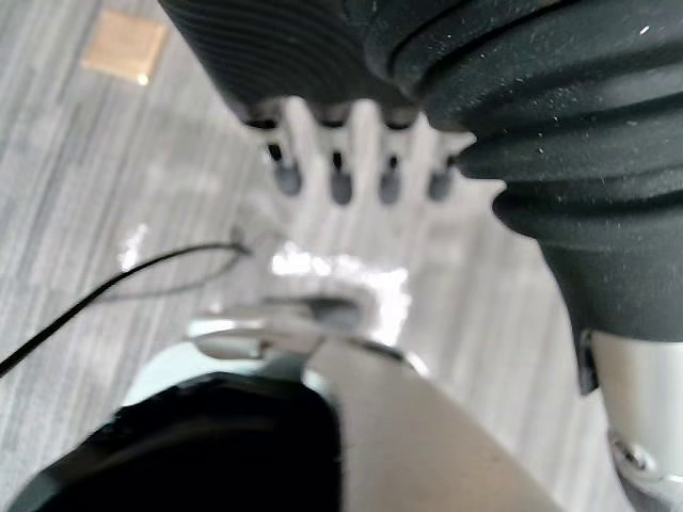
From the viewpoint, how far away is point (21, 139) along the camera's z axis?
55.9 centimetres

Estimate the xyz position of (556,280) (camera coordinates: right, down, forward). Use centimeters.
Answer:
(4.5, 0.3, 7.0)

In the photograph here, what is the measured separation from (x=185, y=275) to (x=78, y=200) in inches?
9.03

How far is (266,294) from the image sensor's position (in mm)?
577

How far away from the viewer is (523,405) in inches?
24.88

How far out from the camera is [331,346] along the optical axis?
209mm

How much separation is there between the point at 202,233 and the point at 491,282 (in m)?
0.545

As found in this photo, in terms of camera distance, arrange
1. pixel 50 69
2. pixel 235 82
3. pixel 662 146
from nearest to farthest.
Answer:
pixel 662 146
pixel 235 82
pixel 50 69

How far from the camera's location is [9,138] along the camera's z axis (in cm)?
55.7

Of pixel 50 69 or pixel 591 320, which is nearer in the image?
pixel 591 320

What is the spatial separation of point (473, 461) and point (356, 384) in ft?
0.199

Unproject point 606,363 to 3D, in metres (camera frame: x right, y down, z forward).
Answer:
(0.052, 0.020, 0.066)

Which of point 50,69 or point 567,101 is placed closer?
point 567,101

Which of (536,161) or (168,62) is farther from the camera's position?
(168,62)

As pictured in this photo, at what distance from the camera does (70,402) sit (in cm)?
54.9

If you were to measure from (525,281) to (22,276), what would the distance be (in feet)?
2.990

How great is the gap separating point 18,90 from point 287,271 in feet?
1.893

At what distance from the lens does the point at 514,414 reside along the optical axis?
0.630 metres

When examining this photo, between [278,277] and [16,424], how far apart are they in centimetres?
50.9

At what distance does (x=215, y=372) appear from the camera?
18.0 cm

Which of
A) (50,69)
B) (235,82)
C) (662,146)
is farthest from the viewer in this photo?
(50,69)

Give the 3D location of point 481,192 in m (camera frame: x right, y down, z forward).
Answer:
(0.252, -0.139, 0.618)

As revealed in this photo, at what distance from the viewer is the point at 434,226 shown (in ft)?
1.992
